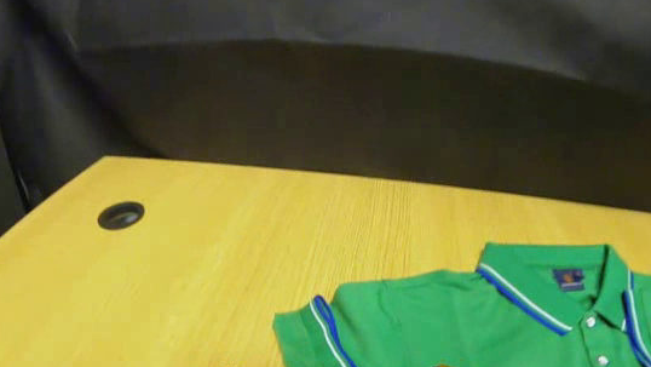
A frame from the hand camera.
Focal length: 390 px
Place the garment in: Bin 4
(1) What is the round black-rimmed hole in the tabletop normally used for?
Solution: Passing cables through
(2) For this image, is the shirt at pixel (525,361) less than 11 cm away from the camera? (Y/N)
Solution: N
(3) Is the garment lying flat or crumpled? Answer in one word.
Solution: Flat
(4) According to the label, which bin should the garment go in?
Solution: Bin 4
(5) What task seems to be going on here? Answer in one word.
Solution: Folding
